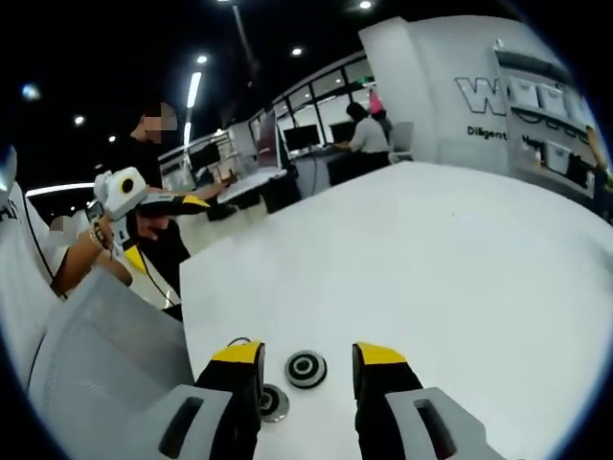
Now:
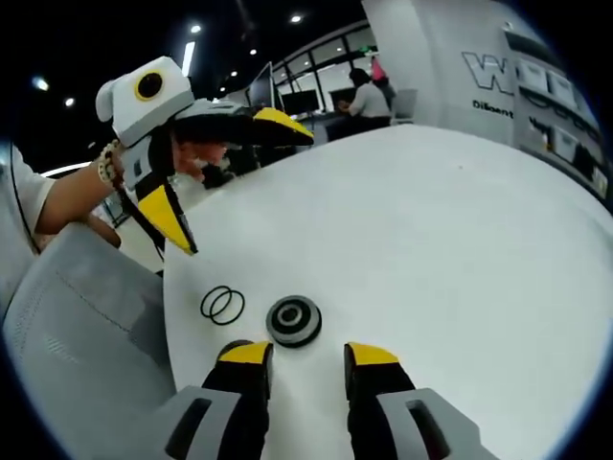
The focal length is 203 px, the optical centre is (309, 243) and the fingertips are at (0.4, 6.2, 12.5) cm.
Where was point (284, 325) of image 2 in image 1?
[299, 373]
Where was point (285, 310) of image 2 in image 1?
[299, 362]
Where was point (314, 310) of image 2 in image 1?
[321, 362]
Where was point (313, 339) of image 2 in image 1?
[321, 382]
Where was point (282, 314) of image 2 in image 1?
[296, 365]
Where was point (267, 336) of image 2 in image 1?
[285, 380]
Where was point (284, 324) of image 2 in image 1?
[299, 372]
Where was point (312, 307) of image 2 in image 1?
[320, 359]
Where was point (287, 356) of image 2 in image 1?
[301, 396]
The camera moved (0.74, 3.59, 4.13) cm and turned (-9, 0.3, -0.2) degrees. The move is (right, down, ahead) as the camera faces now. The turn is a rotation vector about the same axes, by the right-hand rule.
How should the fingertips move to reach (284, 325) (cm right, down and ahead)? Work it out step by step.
Same point in image 1: (299, 373)
Lens distortion: significant, but it mostly cancels in the depth
Without the rotation = (299, 373) rotated by (9, -0.3, 0.2) degrees = (298, 332)
Disparity in x = 298 - 284 = 14 px
Pixels from centre = 298 - 309 = -11 px
Depth = (focal length × move right - pixels from centre × move ahead) / disparity = (203 × 0.74 - (-11) × 4.13) / 14 = (150.22 - (-45.43)) / 14 = 195.65 / 14 = 14.0 cm
Right of the camera ≈ -1.8 cm
Down from the camera ≈ 6.0 cm
From the fingertips = (right, down, depth) - fingertips = (-1.8, 6.0, 14.0) - (0.4, 6.2, 12.5) = (-2.2, -0.2, 1.5) cm
Between the fingers? maybe
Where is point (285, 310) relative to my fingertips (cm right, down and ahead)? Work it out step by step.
Same point in image 1: (299, 362)
Lens distortion: significant, but it mostly cancels in the depth
Without the rotation = (299, 362) rotated by (9, -0.3, 0.2) degrees = (298, 322)
Disparity in x = 298 - 285 = 13 px
Pixels from centre = 298 - 309 = -11 px
Depth = (focal length × move right - pixels from centre × move ahead) / disparity = (203 × 0.74 - (-11) × 4.13) / 13 = (150.22 - (-45.43)) / 13 = 195.65 / 13 = 15.1 cm
Right of the camera ≈ -1.8 cm
Down from the camera ≈ 5.2 cm
From the fingertips = (right, down, depth) - fingertips = (-1.8, 5.2, 15.1) - (0.4, 6.2, 12.5) = (-2.2, -1.0, 2.6) cm
Between the fingers? no
